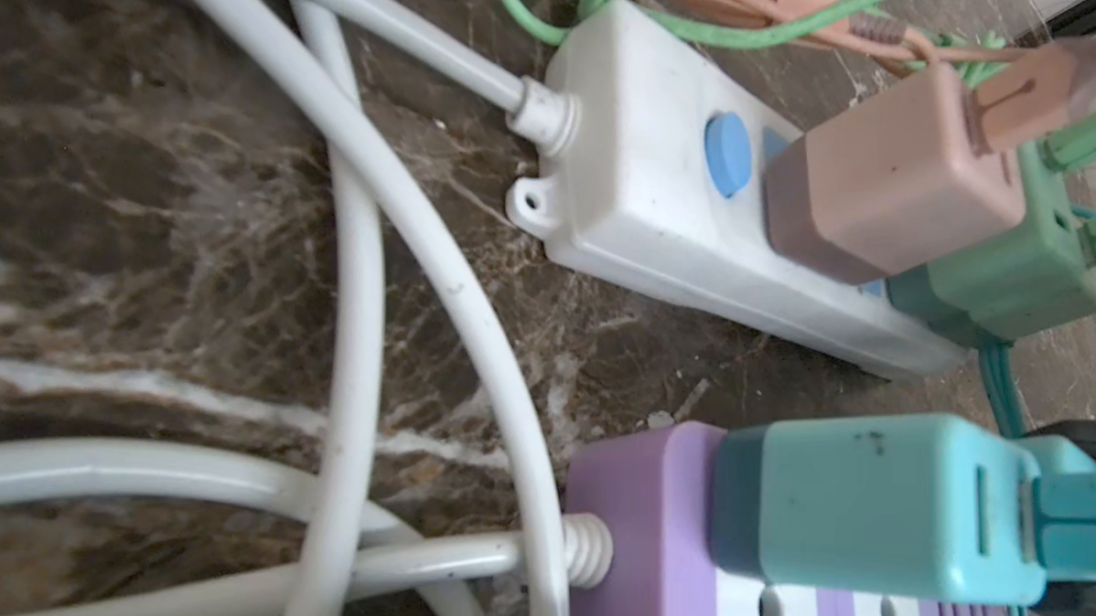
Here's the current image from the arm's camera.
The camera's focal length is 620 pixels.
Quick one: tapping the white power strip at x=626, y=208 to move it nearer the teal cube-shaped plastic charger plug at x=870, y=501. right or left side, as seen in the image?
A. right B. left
B.
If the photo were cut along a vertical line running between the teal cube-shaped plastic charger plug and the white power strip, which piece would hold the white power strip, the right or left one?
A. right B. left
B.
